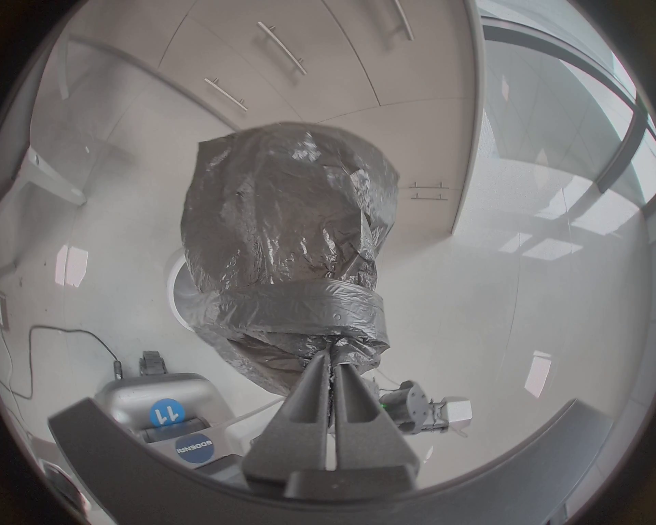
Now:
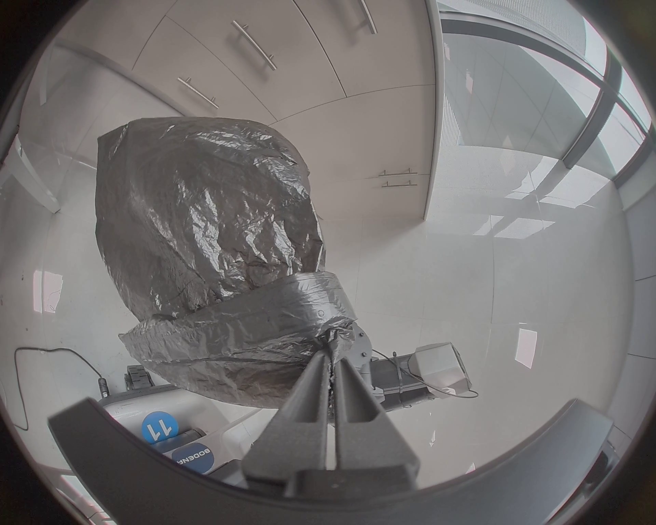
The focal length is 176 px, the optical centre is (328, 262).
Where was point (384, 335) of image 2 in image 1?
[396, 348]
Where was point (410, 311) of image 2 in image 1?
[426, 327]
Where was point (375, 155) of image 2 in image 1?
[406, 166]
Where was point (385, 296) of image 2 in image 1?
[402, 309]
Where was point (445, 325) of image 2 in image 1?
[459, 346]
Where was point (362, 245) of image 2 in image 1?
[385, 254]
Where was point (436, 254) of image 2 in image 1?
[460, 272]
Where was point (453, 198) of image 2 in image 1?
[484, 215]
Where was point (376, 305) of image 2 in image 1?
[392, 316]
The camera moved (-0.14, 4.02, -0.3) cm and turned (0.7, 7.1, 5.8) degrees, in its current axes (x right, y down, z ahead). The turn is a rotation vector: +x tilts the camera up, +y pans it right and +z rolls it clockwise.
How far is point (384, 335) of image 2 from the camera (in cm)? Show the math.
In image 1: (396, 348)
Lens distortion: too large to triangulate
Estimated depth ≈ 91.8 cm
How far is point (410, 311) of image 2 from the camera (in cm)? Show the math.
In image 1: (426, 327)
Lens distortion: too large to triangulate
Estimated depth ≈ 88.3 cm
